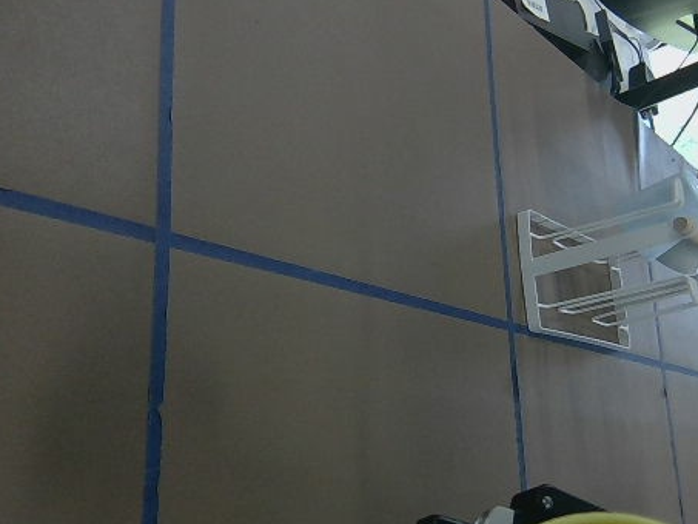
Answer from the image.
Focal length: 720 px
**Question:** Give me the depth of the spot at pixel 390,65. Measure in cm. Digits only.
**Answer:** 66.0

**Question:** Let me know the depth of the spot at pixel 264,418. Measure in cm. Digits only.
**Answer:** 46.2

**Question:** In this picture, how far from the camera is the spot at pixel 87,214? Measure in cm. Digits only.
**Answer:** 40.8

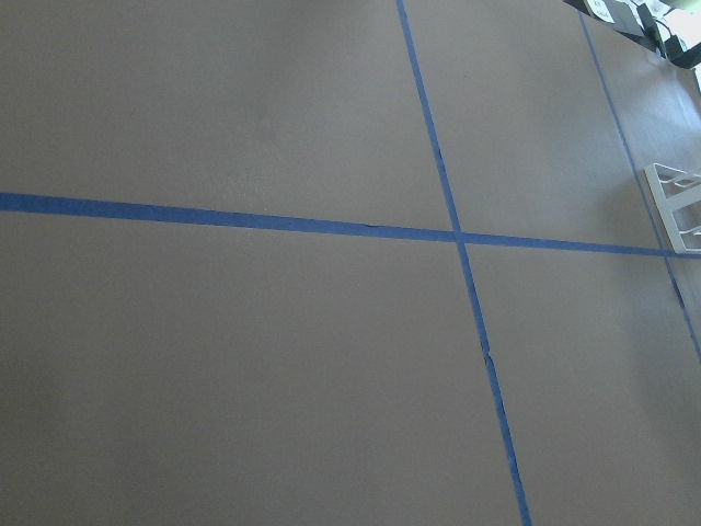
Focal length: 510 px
**Question:** Give me the depth of the spot at pixel 584,100. Measure in cm. Digits only.
**Answer:** 68.6

**Question:** Let me know the depth of the spot at pixel 234,363. Measure in cm. Digits only.
**Answer:** 29.3

**Question:** In this picture, how far from the camera is the spot at pixel 43,269? Measure in cm. Digits only.
**Answer:** 25.3

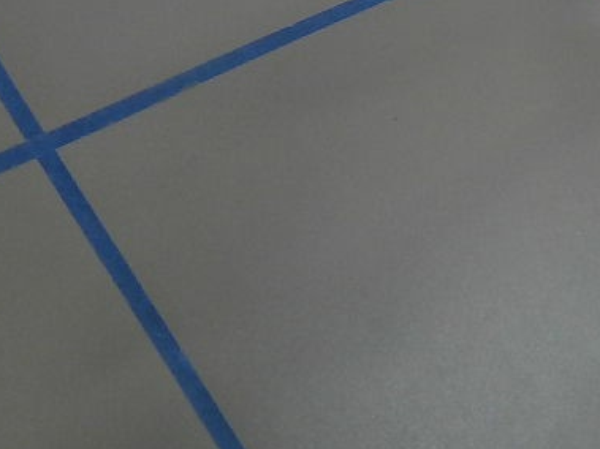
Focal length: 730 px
**Question:** Give me the depth of the spot at pixel 561,103. Measure in cm. Digits only.
**Answer:** 47.9

**Question:** Let me know the depth of the spot at pixel 331,424. Measure in cm. Digits only.
**Answer:** 35.0

**Question:** In this picture, how far from the camera is the spot at pixel 342,49? Measure in cm. Digits only.
**Answer:** 43.5

